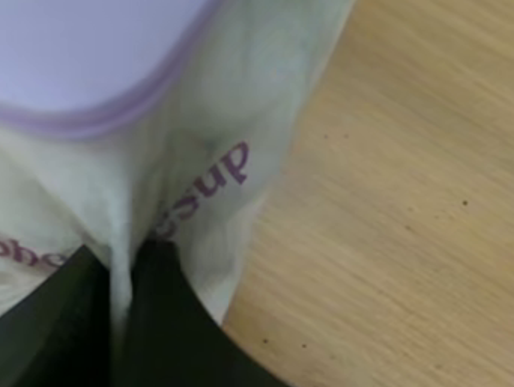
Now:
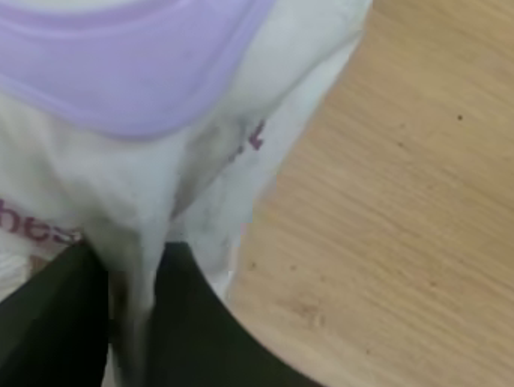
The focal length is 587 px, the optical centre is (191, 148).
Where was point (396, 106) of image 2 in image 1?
[404, 189]
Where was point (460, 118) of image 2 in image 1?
[465, 203]
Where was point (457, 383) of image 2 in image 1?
out of view
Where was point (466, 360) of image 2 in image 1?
out of view
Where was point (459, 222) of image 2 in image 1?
[463, 305]
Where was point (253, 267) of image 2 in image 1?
[266, 344]
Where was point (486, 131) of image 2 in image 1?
[489, 217]
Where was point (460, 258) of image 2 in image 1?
[464, 341]
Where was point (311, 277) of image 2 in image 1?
[321, 356]
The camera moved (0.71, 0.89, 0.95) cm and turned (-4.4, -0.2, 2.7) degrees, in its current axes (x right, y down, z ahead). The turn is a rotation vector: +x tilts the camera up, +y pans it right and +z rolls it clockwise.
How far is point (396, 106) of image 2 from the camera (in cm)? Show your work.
Match in image 1: (404, 189)
Lens distortion: small
With the camera's turn undone = (404, 189) rotated by (4.4, 0.2, -2.7) degrees = (407, 134)
Parallax in y = 134 - 106 = 28 px
Pixels from centre = 134 - 148 = -14 px
Depth = (focal length * move down - pixels from centre * move ahead) / parallax = (587 * 0.89 - (-14) * 0.95) / 28 = (522.43 - (-13.3)) / 28 = 535.73 / 28 = 19.1 cm
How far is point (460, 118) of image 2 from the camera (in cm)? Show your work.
Match in image 1: (465, 203)
Lens distortion: small
With the camera's turn undone = (465, 203) rotated by (4.4, 0.2, -2.7) degrees = (468, 145)
Parallax in y = 145 - 118 = 27 px
Pixels from centre = 145 - 148 = -3 px
Depth = (focal length * move down - pixels from centre * move ahead) / parallax = (587 * 0.89 - (-3) * 0.95) / 27 = (522.43 - (-2.85)) / 27 = 525.28 / 27 = 19.5 cm
